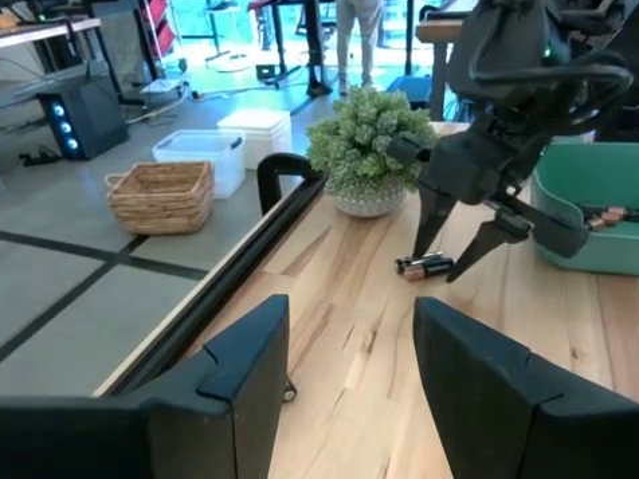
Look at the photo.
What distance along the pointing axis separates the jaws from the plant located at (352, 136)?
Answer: 375 mm.
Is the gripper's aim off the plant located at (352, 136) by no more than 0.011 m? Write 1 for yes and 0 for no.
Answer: 0
